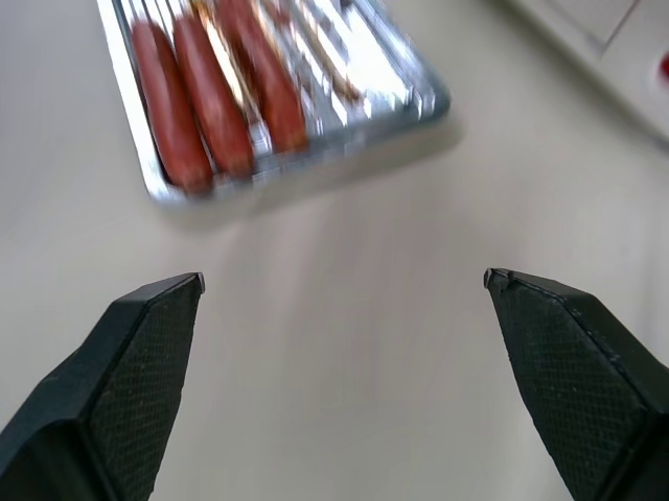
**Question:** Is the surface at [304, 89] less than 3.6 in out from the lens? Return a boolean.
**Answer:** false

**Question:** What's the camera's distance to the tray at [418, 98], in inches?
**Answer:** About 8.0 in from the camera.

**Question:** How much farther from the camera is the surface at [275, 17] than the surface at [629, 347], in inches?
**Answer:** The surface at [275, 17] sits 6.3 in further back.

